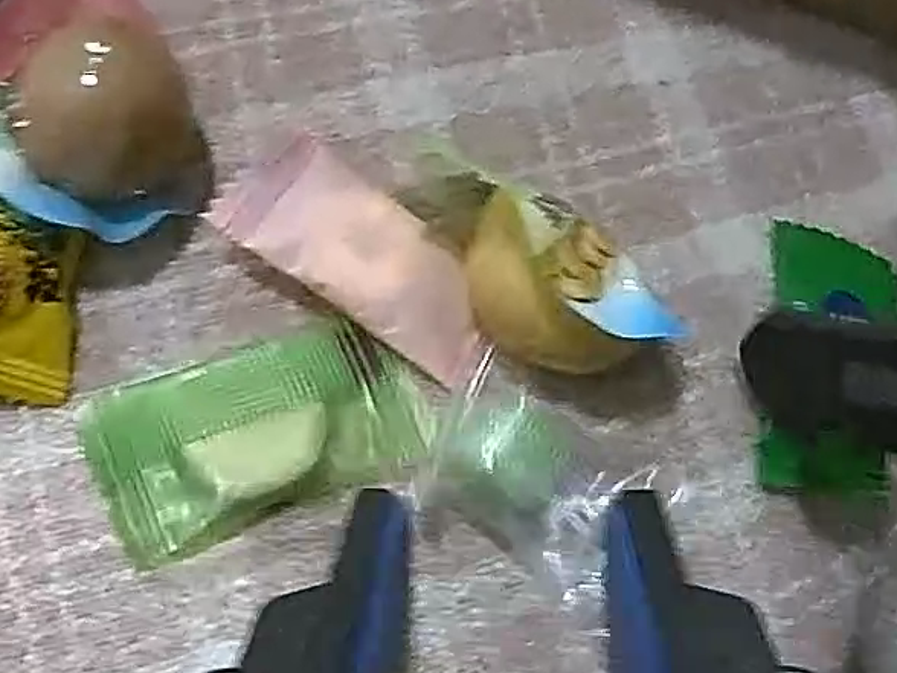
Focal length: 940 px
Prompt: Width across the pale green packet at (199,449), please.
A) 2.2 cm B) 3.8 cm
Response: A

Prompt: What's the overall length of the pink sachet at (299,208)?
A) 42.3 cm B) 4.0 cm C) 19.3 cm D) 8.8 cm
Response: B

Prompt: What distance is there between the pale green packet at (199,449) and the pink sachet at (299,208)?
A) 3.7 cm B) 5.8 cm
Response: A

